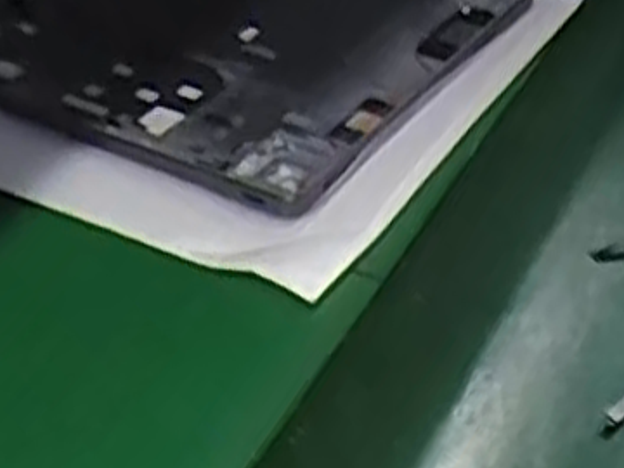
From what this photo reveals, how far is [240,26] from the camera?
19.31 inches

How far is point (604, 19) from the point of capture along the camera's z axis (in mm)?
462

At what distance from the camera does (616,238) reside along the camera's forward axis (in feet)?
1.216

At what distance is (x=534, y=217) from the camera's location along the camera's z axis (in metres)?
0.380

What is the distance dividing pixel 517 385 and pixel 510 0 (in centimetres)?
20.9

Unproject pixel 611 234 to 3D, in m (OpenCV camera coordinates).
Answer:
(0.092, 0.000, 0.373)

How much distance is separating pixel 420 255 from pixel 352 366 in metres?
0.047

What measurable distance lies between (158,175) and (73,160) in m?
0.034

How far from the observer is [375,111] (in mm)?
439

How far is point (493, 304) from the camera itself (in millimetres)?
349

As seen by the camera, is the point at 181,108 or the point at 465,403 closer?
the point at 465,403

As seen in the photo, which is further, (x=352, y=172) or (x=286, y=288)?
(x=352, y=172)

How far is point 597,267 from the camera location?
363 millimetres

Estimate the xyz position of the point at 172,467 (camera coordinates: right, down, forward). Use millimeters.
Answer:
(-36, 61, 326)

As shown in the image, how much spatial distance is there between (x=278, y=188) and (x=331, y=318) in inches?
2.54

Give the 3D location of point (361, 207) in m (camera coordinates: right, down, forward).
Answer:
(0.016, -0.009, 0.398)

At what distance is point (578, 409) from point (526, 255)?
0.190ft

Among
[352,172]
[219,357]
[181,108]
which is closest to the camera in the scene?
[219,357]

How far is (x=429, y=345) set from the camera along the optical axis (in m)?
0.340

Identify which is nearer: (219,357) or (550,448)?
(550,448)

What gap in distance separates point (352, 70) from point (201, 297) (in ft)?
0.397

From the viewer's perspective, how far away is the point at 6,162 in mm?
441

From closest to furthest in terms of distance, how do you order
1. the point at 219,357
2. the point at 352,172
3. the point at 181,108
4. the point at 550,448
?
the point at 550,448, the point at 219,357, the point at 352,172, the point at 181,108
